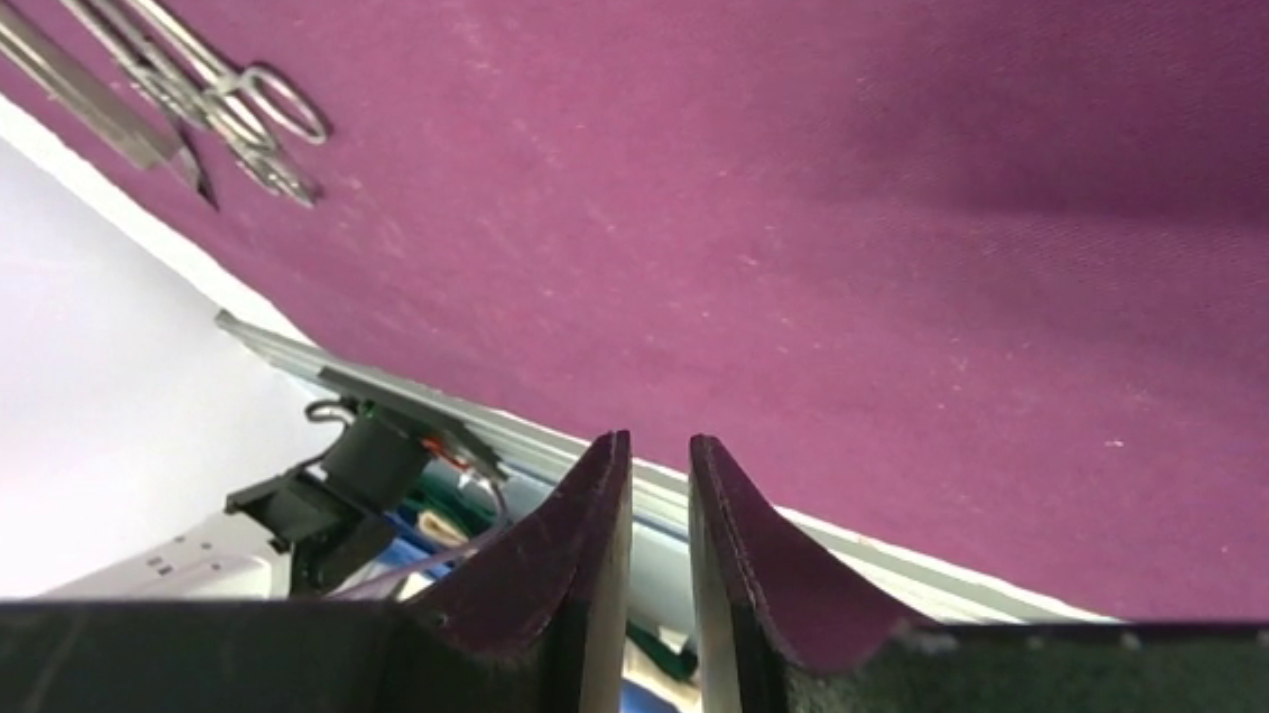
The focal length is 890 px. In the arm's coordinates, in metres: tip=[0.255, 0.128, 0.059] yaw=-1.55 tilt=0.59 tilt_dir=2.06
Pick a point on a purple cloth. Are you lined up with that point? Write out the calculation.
Purple cloth: pixel (895, 144)
Going straight down, the gripper lands at: (799, 224)
Gap right in the picture: about 0.012 m
Gap up in the picture: about 0.033 m
Picture right, in the arm's axes = (cos(yaw), sin(yaw)) = (cos(-1.55), sin(-1.55)) = (0.021, -1.000)
Picture up, in the arm's axes = (-sin(yaw), cos(yaw)) = (1.000, 0.021)
Move = gap right * picture right + gap up * picture up = 0.012 * (0.021, -1.000) + 0.033 * (1.000, 0.021) = (0.033, -0.011) m
Goal = tip + move = (0.255, 0.128) + (0.033, -0.011) = (0.288, 0.117) m
Distance to move = sqrt(0.033^2 + (-0.011)^2) = 0.035 m
Lined up (within 0.02 m)? 0.035 >= 0.02, so no
